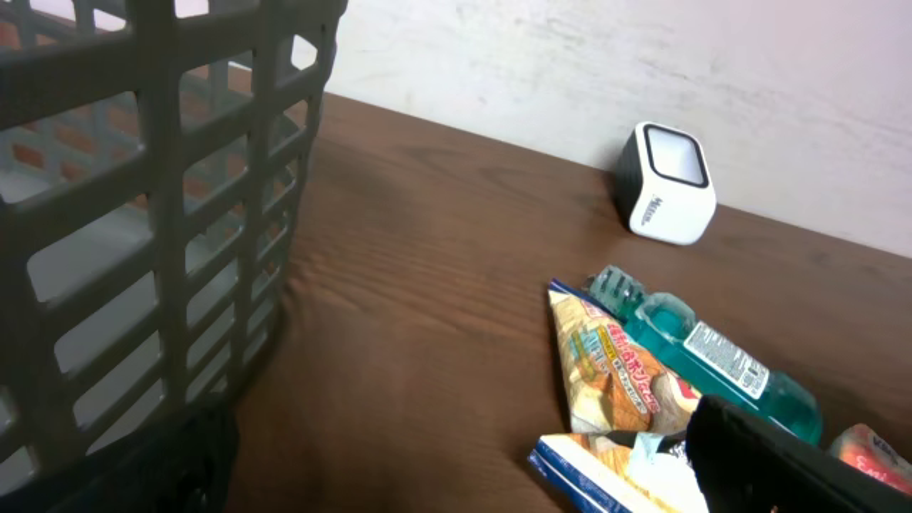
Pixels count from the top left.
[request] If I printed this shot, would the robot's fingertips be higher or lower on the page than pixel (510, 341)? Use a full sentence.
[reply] The robot's fingertips are lower in the shot.
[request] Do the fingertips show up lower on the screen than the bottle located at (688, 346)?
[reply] Yes.
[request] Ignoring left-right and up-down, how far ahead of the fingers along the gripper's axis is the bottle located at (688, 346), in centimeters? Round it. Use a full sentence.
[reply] Only counting the approach direction, the bottle located at (688, 346) is forward of the fingertip plane by 19 centimeters.
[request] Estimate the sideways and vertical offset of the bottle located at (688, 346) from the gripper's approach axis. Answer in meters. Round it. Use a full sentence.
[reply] In the gripper's own frame, pointing the fingers straight at the bottle located at (688, 346) calls for a shift of 0.16 meters to the right and 0.13 meters down.
